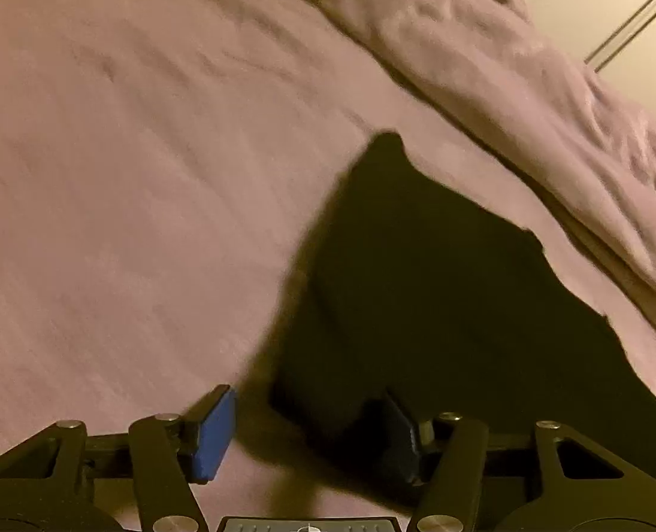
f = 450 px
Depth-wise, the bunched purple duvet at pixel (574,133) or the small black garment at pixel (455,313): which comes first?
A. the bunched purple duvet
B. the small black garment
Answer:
B
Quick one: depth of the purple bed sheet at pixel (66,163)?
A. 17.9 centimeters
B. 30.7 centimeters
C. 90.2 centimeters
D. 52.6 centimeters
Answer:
A
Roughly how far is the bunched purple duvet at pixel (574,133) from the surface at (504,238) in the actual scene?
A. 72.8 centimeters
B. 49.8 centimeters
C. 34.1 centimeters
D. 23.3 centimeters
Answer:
C
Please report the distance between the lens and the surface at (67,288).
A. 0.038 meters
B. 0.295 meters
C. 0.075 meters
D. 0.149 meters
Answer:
D
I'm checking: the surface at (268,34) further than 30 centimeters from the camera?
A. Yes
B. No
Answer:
A
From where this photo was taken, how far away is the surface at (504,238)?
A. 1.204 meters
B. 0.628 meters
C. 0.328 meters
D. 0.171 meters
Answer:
C
